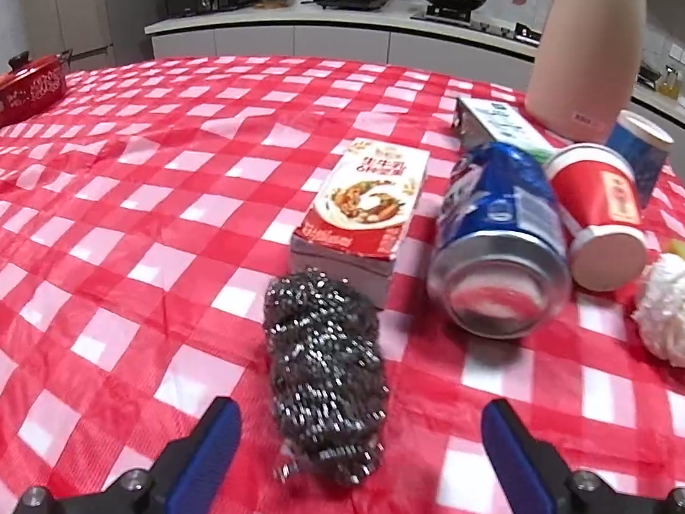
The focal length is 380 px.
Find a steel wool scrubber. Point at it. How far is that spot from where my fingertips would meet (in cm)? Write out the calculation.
Where the fingertips would meet: pixel (355, 402), depth: about 13.1 cm
Steel wool scrubber: pixel (326, 371), depth: about 12.2 cm
Forward = object depth - fingertip depth = 12.2 - 13.1 = -0.9 cm
Right of the fingertips: about -1.0 cm
Down from the fingertips: about -1.3 cm
Straight-line distance = sqrt(forward^2 + right^2 + down^2) = sqrt((-0.9)^2 + (-1.0)^2 + (-1.3)^2) = 1.9 cm
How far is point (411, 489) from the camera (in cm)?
13.2
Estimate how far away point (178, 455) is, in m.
0.08
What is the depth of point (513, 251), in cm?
13.8
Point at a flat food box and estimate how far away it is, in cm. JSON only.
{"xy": [363, 203], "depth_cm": 19.2}
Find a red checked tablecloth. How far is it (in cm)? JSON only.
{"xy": [120, 265], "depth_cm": 19.9}
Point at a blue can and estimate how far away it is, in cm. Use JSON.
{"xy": [500, 247], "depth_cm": 13.9}
